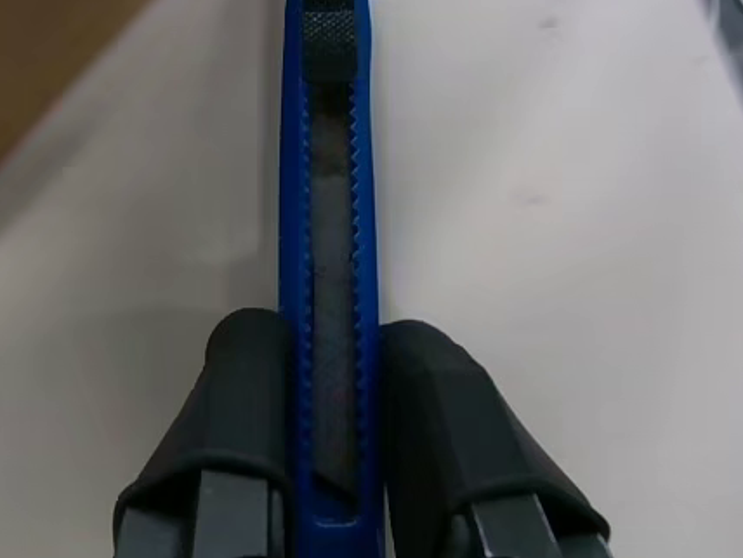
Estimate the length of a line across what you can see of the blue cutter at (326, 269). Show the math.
True size ≈ 1.4 cm
Opposite edges: (281, 270), (376, 268)
Size in pixels = sqrt((376 - 281)^2 + (270 - 268)^2) = 95 px
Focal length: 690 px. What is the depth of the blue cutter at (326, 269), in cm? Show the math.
Distance = focal length * true size / size in pixels = 690 * 1.4 / 95 = 10.2 cm
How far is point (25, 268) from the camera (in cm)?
11.1
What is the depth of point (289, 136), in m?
0.11
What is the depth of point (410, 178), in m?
0.11
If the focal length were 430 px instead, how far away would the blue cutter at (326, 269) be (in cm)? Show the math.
Distance = focal length * true size / size in pixels = 430 * 1.4 / 95 = 6.3 cm
